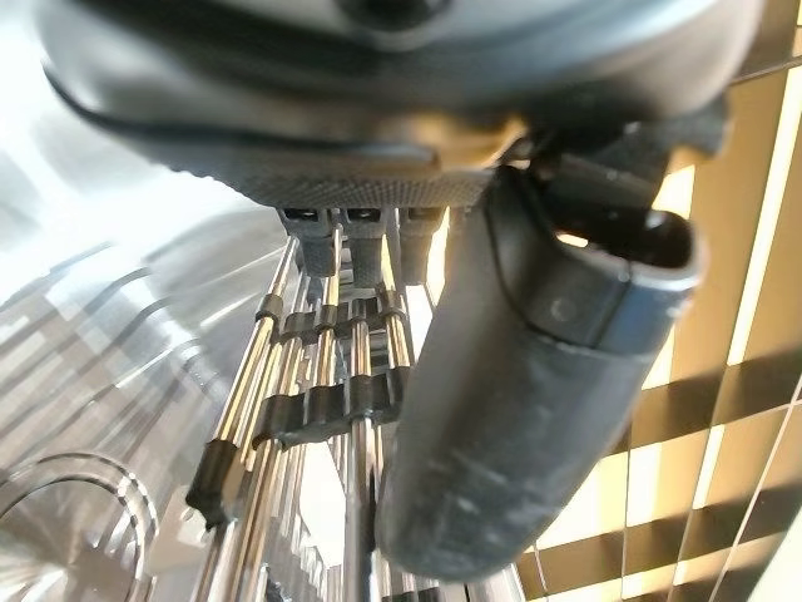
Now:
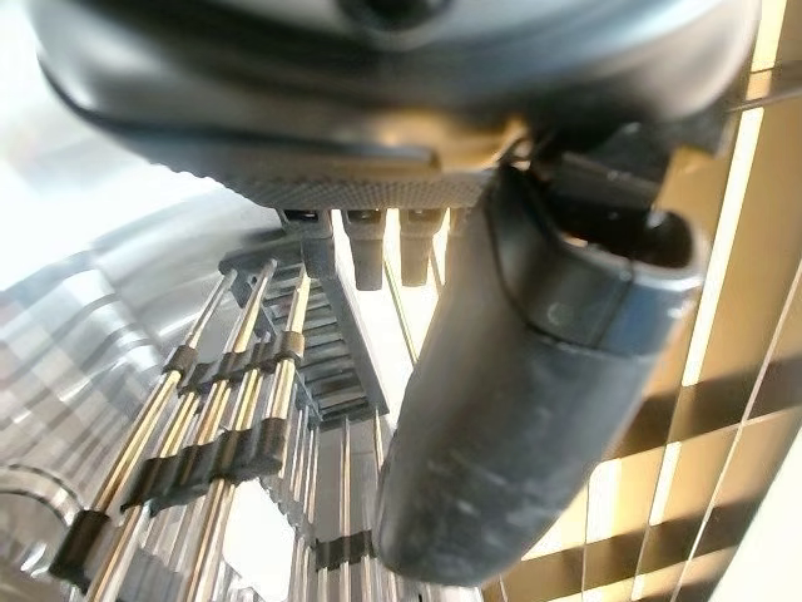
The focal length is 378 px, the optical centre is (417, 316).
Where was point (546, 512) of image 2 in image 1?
on the gripper
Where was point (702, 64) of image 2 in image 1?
on the gripper
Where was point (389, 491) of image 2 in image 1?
on the gripper
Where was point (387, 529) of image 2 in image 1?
on the gripper
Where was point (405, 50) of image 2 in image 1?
on the gripper
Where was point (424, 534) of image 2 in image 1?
on the gripper
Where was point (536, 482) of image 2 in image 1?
on the gripper
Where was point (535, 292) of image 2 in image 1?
on the gripper
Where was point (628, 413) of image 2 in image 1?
on the gripper
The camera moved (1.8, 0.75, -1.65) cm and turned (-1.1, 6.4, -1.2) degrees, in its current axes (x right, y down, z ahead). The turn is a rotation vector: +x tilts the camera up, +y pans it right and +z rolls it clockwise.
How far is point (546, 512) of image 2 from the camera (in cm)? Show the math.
Same point in image 1: it moves with the camera, so can't triangulate
Depth ≈ 6.0 cm
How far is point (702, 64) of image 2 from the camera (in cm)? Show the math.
Same point in image 1: it moves with the camera, so can't triangulate
Depth ≈ 4.5 cm
